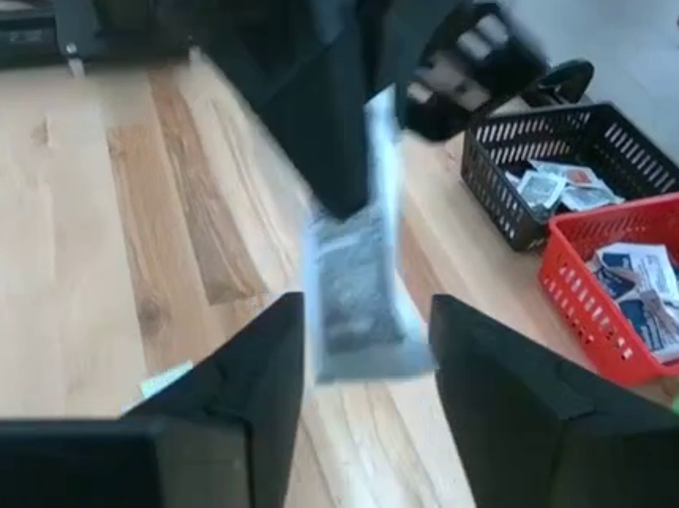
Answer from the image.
### Estimate how much forward motion is left before the fingertips draw level with the small white packet seen at (359,278).
~5 mm.

### what's the in-plane offset to the small white packet seen at (359,278) from the tool tip's line
Left 2 mm, up 5 mm.

